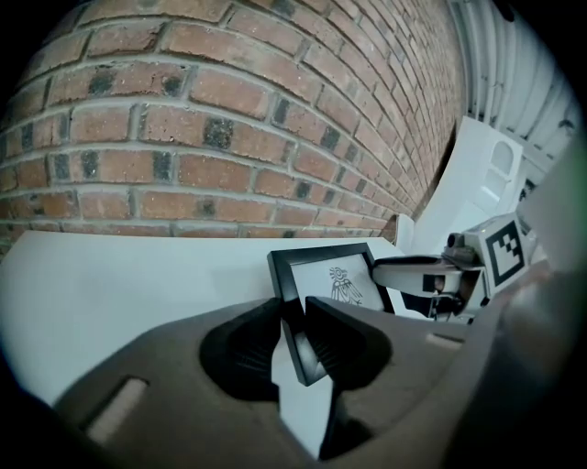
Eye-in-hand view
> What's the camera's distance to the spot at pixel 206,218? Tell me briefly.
The spot at pixel 206,218 sits about 8.5 in away.
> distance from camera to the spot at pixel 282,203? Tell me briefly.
About 10.9 in from the camera.
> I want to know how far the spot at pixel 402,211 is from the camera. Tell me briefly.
About 28.0 in from the camera.
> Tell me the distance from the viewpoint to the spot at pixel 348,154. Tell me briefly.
Its depth is about 11.1 in.
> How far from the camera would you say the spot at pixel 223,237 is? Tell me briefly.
I'd estimate 9.9 in.
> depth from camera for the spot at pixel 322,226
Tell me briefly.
The camera is 15.4 in from the spot at pixel 322,226.
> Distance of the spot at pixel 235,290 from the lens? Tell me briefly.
6.5 in, roughly.
